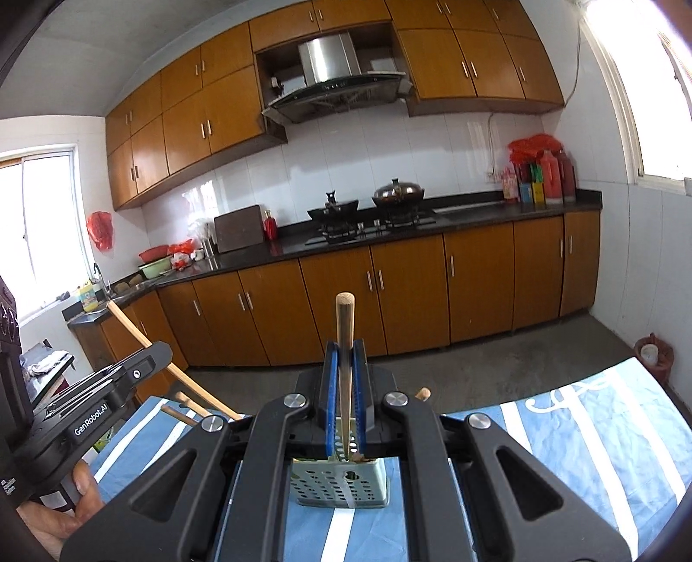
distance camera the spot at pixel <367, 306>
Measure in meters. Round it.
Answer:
1.5 m
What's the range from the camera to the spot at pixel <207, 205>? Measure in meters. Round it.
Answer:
2.0 m
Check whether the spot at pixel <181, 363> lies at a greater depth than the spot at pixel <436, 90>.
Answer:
Yes
